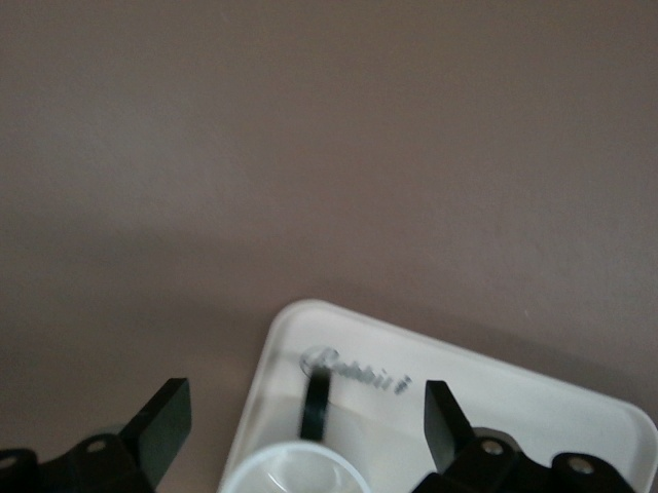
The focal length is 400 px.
**tell me up or down in the wrist image to point at the cup at (x=284, y=467)
A. down
B. up**
A

**The distance from the gripper fingertips to the tray at (x=382, y=364) is what?
A. 2.9 inches
B. 4.2 inches
C. 6.1 inches**
C

**How much do the fingers need to go left or right to get in line with the cup at (x=284, y=467)?
A. left: 0.9 inches
B. right: 0.9 inches**
A

**Tool tip moves 8 inches along its heading. Still short of the cup at (x=284, y=467) afterwards?
A. Yes
B. No**
B

